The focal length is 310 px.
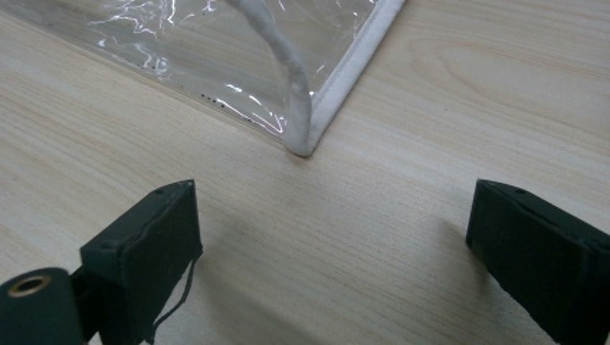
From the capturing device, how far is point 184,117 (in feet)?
0.441

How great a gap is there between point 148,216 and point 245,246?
4.4 cm

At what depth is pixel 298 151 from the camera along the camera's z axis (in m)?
0.121

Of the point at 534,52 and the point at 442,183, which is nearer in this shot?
the point at 442,183

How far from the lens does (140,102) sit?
14.0 cm

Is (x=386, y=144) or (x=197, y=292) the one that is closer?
(x=197, y=292)

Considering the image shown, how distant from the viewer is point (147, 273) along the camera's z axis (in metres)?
0.063

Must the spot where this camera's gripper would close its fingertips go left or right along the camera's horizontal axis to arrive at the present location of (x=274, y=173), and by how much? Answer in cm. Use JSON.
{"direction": "left", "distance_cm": 2.0}

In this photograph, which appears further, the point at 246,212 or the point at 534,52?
the point at 534,52

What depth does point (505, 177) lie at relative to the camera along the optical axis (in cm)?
11.3

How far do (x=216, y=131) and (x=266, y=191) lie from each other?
0.036 m

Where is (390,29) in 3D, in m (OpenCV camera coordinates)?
(0.043, -0.071, 0.154)

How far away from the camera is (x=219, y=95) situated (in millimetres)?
139

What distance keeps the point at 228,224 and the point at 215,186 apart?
0.017m

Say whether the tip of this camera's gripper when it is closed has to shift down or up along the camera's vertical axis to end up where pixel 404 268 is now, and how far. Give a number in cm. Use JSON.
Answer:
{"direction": "down", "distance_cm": 2.2}

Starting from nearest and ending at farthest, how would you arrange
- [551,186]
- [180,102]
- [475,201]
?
[475,201]
[551,186]
[180,102]

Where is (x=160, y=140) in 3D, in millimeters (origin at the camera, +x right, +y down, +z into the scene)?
(-60, -14, 129)

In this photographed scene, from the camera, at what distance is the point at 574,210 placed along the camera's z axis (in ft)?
0.345

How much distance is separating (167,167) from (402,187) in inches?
3.55

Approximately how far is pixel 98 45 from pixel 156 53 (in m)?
0.034

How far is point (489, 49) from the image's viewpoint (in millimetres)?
144

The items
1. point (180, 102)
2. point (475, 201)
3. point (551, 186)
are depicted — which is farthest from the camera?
point (180, 102)

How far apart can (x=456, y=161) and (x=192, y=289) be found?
0.104 m

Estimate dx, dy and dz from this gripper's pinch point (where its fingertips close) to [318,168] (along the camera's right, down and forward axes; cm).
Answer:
(-0.3, -1.0, 0.6)

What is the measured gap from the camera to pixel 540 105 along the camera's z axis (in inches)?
5.00

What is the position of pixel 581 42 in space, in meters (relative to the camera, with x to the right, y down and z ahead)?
(0.128, -0.060, 0.142)

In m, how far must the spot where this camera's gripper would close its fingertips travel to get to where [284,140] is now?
0.030
